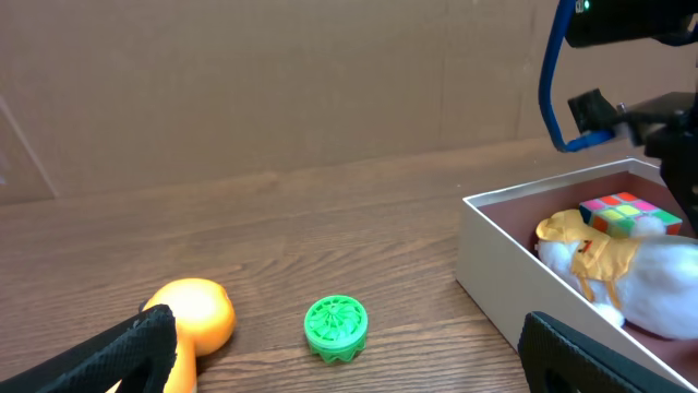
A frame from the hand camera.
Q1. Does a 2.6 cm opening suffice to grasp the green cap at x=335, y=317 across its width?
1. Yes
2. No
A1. 2.

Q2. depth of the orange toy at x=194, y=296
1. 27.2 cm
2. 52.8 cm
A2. 1.

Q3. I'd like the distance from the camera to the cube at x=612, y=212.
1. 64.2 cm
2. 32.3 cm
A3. 2.

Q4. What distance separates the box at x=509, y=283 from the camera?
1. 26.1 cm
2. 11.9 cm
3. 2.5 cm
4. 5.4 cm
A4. 1.

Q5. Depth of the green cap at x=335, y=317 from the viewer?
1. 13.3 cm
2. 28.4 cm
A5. 2.

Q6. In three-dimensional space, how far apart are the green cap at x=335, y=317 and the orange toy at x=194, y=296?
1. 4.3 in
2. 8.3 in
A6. 1.

